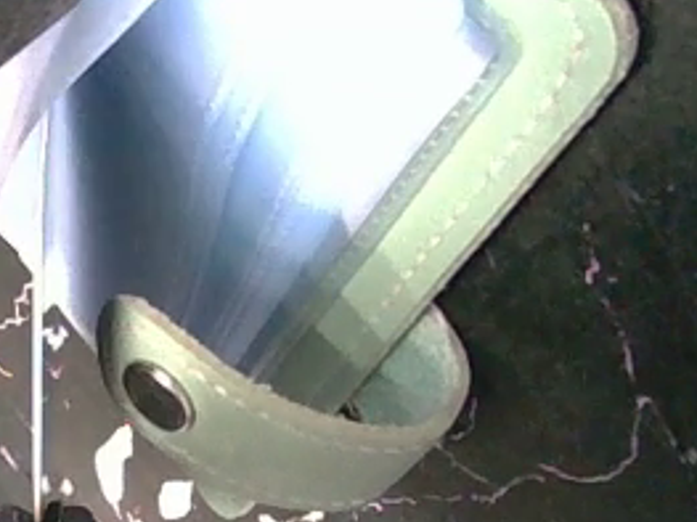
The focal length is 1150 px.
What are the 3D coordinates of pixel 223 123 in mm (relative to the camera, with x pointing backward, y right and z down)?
(-139, -15, -16)

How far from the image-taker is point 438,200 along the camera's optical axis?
4.84 inches

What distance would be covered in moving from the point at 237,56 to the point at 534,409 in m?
0.05

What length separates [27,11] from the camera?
0.391 ft

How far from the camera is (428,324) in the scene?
13.3 centimetres

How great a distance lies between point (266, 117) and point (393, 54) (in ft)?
0.07

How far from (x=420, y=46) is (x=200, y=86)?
3.3 centimetres

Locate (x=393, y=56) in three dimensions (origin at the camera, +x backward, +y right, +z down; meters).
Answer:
(-0.119, 0.004, -0.020)

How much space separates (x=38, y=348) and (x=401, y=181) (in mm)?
112

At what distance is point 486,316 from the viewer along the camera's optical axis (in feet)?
0.42

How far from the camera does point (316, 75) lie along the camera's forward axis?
0.13 metres

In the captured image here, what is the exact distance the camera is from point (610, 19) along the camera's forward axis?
10.4 centimetres

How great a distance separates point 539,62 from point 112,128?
65 millimetres

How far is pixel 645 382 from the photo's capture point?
0.388 ft

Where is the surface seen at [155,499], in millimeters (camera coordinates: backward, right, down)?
(-204, -35, 43)

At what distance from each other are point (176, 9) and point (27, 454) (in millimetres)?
138

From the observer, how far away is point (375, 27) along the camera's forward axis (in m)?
0.12

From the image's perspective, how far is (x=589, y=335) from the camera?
0.397 ft
